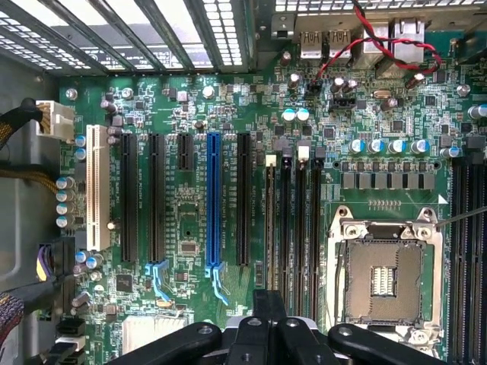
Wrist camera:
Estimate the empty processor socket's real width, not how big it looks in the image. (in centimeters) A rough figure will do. 5 centimetres
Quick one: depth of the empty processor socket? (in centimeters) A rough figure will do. 20 centimetres
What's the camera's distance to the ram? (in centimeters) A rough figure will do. 21 centimetres
